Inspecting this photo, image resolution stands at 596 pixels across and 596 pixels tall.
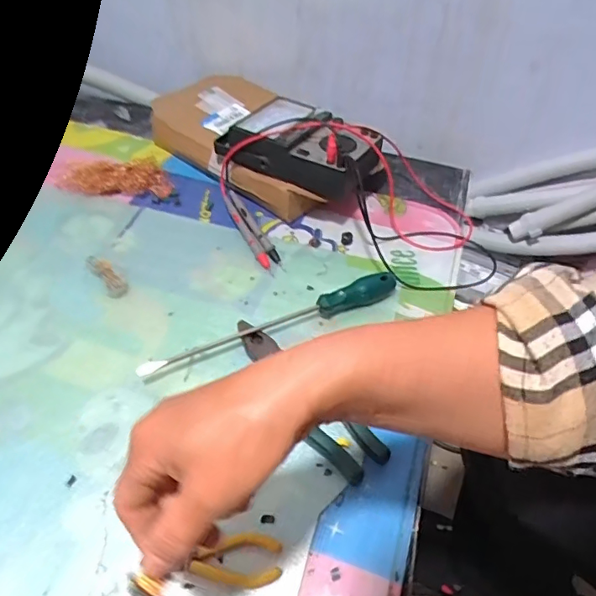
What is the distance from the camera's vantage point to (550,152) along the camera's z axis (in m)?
0.949

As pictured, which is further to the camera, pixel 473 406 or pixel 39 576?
pixel 39 576

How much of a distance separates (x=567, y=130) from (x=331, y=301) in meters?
0.608

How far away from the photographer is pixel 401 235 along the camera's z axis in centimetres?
67.3

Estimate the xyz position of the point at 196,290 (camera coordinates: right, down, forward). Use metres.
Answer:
(-0.115, -0.008, 0.599)

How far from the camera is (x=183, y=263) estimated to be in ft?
2.069

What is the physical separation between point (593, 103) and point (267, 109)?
0.524m

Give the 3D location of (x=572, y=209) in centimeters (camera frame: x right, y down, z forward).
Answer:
(41.7, -13.5, 79.9)

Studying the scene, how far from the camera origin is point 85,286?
594mm

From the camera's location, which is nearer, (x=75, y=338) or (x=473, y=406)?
(x=473, y=406)

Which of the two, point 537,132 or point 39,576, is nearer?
point 39,576

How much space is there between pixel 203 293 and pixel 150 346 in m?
0.088

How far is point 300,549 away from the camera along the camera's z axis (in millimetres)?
420

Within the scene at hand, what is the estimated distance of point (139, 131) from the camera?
0.828 metres

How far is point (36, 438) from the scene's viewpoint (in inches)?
18.73

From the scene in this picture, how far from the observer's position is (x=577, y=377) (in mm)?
259

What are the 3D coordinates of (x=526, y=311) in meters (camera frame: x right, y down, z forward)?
(0.119, 0.007, 0.273)

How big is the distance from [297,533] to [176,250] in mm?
363

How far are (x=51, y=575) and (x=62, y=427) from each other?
0.414ft

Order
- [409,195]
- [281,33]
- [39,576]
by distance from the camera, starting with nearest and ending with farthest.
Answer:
[39,576]
[409,195]
[281,33]

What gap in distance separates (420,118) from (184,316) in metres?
0.607

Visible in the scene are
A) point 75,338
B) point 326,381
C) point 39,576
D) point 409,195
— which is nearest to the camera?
point 326,381

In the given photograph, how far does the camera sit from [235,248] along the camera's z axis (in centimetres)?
64.5
